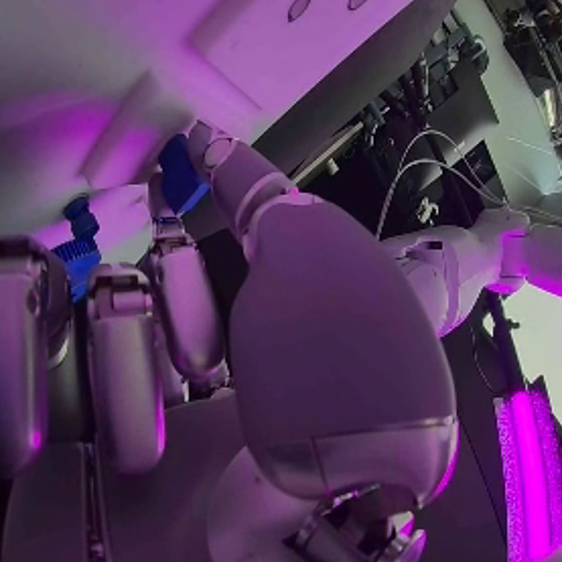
Prompt: Which is further into the scene, pixel (37,118) or pixel (372,179)?
Response: Pixel (372,179)

Prompt: Pixel (429,173) and pixel (238,116): which of them is farther from the lens?
Response: Pixel (429,173)

Prompt: distance camera pixel (392,61)
I need it in centimeters. Write numbers in words.
Response: Thirty-six centimetres

Prompt: distance from camera to pixel (321,27) in centimeters? Write numbers in words.
Response: Twelve centimetres

Prompt: Estimate how far from the lens pixel (390,5) is. I need it in centimeters. Write numbers in words.
Response: Fifteen centimetres

Prompt: If you stretched a string from pixel (321,27) straight to pixel (372,179), how long would it be in centimeters? Write numbers in words.
Response: Two hundred fifty-eight centimetres

